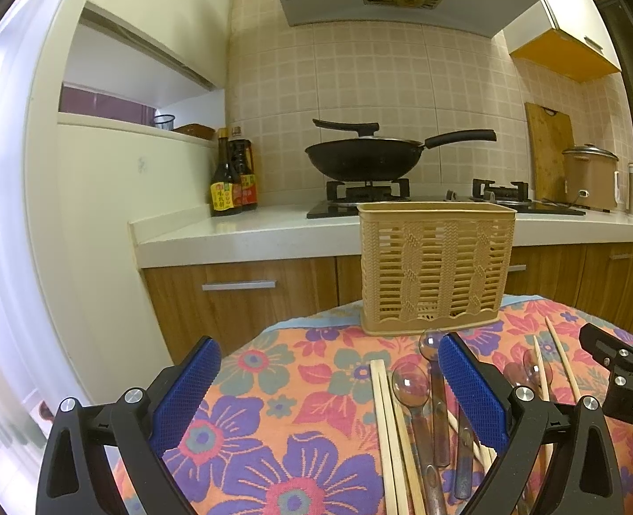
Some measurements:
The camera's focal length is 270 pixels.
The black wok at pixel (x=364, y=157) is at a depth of 58.9 cm.
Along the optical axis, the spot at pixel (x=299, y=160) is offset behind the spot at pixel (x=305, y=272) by 51.2 cm.
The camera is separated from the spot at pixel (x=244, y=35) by 83.6 cm.
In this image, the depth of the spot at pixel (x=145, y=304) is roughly 49.0 cm.
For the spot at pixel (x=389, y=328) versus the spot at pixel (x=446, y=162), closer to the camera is the spot at pixel (x=389, y=328).
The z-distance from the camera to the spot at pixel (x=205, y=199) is 78.9 cm.
